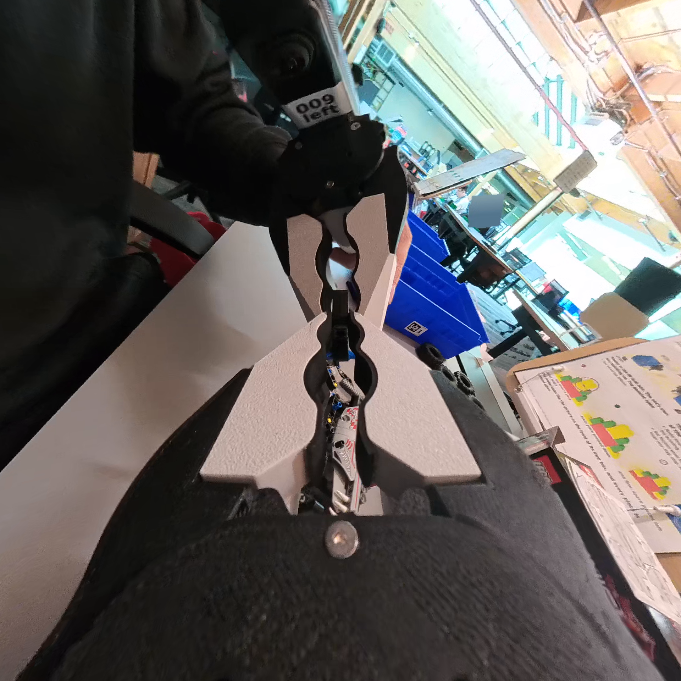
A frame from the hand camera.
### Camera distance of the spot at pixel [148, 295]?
32 cm

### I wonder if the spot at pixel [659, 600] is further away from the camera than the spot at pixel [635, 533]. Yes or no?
no

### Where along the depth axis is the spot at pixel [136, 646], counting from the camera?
4 cm

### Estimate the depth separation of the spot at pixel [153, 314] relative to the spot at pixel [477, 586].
25 cm

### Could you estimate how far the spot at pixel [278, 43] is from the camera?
13 cm

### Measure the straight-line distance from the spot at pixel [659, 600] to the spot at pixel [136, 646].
40 cm

